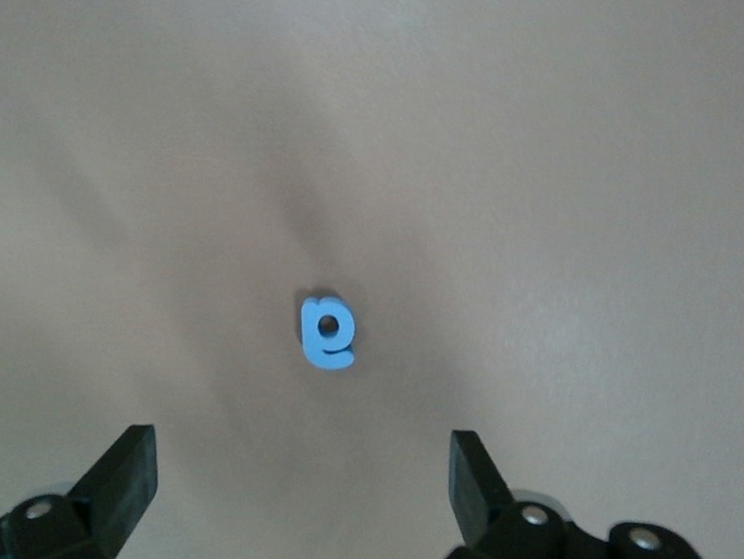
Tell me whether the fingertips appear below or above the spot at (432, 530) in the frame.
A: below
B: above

B: above

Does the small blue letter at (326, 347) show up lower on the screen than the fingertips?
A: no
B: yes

A: no

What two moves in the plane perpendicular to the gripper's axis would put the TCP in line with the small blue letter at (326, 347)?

right by 0.2 inches / up by 0.7 inches

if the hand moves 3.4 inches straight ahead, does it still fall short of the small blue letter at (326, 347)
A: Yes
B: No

B: No

